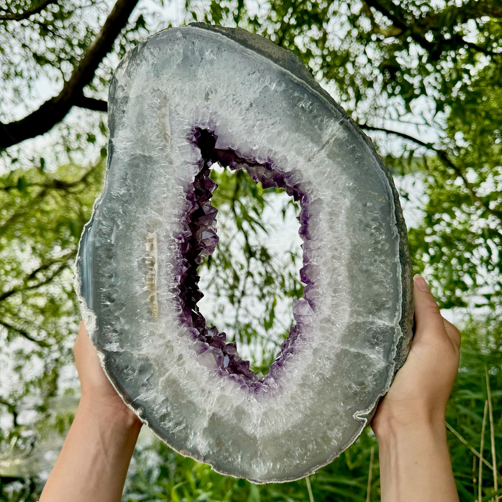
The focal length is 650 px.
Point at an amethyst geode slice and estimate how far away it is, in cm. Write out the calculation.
Pixel: (177, 227)
Endpoints: (198, 23), (286, 480)
Size in the image = sqrt((286 - 198)**2 + (480 - 23)**2) = 465 px
Real size ~ 37.5 cm
Distance = focal length * real size / size in the image = 650 * 37.5 / 465 = 52.4 cm
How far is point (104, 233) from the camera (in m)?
0.523
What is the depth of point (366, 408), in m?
0.512
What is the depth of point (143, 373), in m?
0.529
